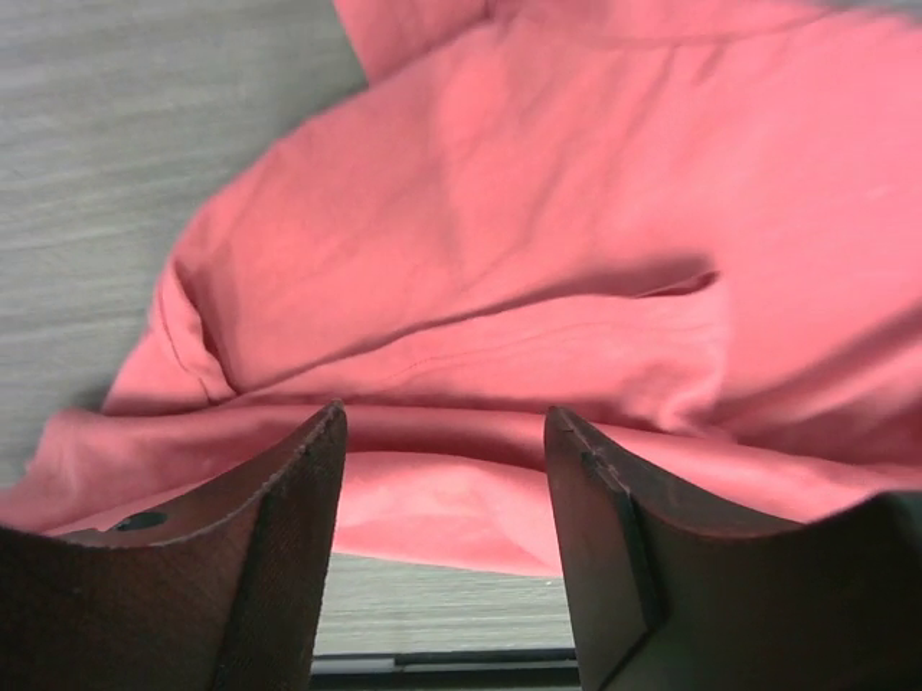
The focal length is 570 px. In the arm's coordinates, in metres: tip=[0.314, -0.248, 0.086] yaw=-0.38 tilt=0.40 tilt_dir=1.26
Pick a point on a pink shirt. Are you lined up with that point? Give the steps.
Pink shirt: at (636, 215)
Spot straight below the gripper: (456, 312)
Error right in the picture ≈ 0.059 m
Error up in the picture ≈ 0.038 m
Picture right, in the arm's axes = (cos(yaw), sin(yaw)) = (cos(-0.38), sin(-0.38)) = (0.929, -0.371)
Picture up, in the arm's axes = (-sin(yaw), cos(yaw)) = (0.371, 0.929)
Move = error right × picture right + error up × picture up = 0.059 × (0.929, -0.371) + 0.038 × (0.371, 0.929) = (0.069, 0.013) m
New position = tip + move = (0.314, -0.248) + (0.069, 0.013) = (0.383, -0.235) m
Length of the move = √(0.069² + 0.013²) = 0.070 m
Lined up (within 0.02 m)? 0.070 ≥ 0.02, so no
